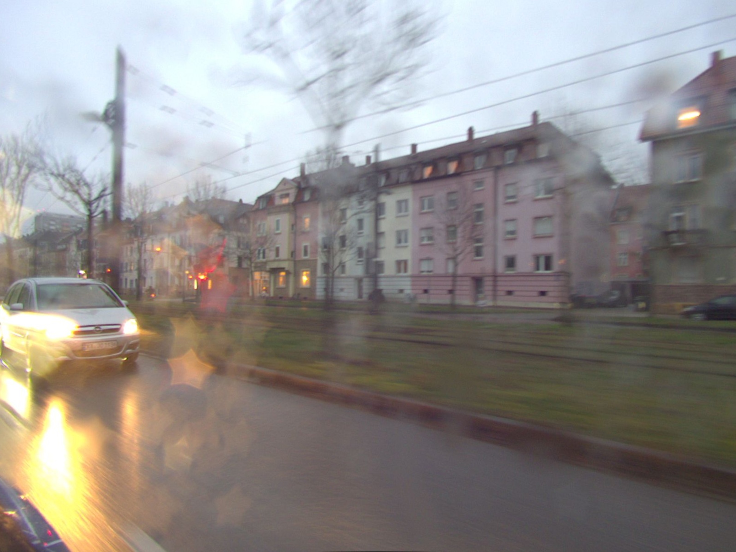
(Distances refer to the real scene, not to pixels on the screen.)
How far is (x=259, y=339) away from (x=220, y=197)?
25.0 meters

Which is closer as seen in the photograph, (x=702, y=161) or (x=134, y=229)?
(x=702, y=161)

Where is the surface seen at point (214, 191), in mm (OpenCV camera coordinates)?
(-11285, -6086, 34151)

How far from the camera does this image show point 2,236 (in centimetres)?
2557

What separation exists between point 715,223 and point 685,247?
7.76 feet

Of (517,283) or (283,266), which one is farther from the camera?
(283,266)

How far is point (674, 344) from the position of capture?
10.6 metres

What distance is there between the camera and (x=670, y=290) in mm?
31261

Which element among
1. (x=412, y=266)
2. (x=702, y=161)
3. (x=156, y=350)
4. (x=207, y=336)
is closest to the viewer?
(x=156, y=350)

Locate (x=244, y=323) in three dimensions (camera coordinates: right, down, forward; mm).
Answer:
(-4453, 1681, 16725)

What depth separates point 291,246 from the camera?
197 feet

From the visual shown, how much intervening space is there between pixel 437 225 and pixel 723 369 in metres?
38.3

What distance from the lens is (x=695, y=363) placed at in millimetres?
7778

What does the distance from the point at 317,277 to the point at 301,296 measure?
386 cm

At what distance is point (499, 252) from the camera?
40165mm

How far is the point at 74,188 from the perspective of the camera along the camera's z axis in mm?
16036

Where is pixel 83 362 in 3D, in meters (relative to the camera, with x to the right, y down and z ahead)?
(-5.07, 1.51, 8.36)

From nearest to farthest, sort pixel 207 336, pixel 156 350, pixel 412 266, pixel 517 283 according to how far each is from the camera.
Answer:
pixel 156 350 → pixel 207 336 → pixel 517 283 → pixel 412 266

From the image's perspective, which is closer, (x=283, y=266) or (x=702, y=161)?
(x=702, y=161)

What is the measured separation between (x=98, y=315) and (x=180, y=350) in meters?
1.77

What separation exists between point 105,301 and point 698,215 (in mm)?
35202

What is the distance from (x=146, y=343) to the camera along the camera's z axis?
1087cm

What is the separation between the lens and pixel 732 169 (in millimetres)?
29123
